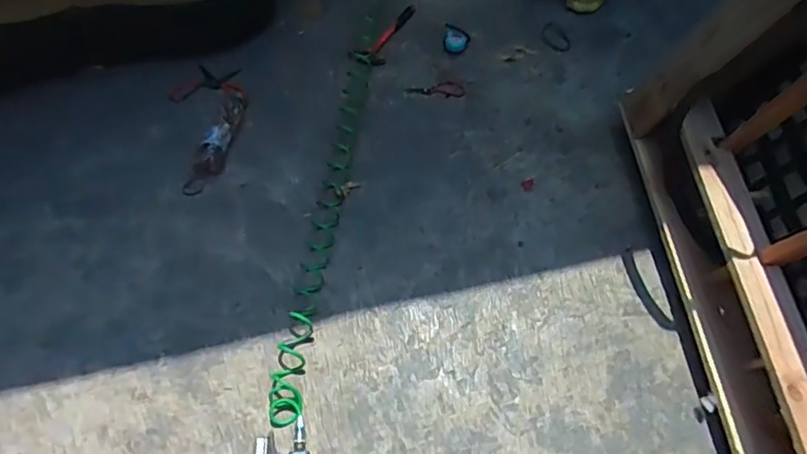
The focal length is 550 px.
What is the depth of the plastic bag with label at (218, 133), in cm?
142.3
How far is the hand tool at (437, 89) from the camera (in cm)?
154.7
